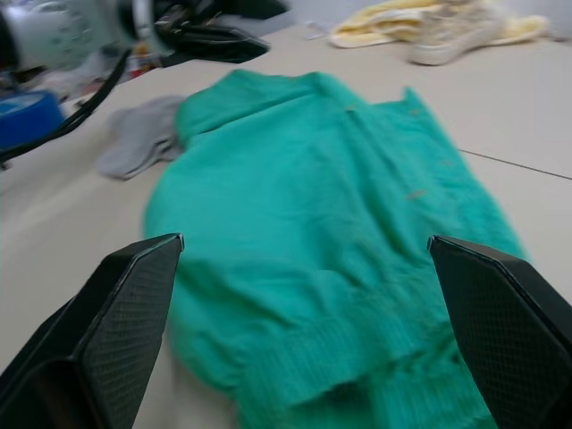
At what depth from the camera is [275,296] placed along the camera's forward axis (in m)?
0.134

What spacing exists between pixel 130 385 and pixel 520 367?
0.074 m

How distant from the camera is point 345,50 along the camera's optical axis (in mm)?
611

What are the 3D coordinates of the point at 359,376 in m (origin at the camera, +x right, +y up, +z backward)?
(0.024, -0.053, -0.113)

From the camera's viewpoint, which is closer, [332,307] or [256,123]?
[332,307]

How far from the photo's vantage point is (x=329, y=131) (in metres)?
0.284

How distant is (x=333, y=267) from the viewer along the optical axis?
0.499 feet

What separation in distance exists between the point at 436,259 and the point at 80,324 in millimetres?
89

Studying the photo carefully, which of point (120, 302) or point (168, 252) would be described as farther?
point (168, 252)

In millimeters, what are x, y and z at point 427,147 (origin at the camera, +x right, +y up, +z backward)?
(119, 55, -294)

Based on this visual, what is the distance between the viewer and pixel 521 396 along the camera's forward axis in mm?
63

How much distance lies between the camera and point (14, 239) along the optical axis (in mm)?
304

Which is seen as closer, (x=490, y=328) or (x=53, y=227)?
(x=490, y=328)

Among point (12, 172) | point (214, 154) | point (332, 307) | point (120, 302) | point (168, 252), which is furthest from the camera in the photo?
point (12, 172)

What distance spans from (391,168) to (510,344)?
0.506 feet

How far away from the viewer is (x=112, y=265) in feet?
0.231

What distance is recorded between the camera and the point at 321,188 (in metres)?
0.222

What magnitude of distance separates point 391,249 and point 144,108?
1.428 ft

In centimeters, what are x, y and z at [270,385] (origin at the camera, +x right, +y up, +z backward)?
(-0.5, -5.6, -11.2)

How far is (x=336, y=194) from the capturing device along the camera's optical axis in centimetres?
20.6

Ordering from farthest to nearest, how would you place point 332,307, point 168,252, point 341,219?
1. point 341,219
2. point 332,307
3. point 168,252

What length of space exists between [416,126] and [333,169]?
140 millimetres

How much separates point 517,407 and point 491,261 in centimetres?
2.7
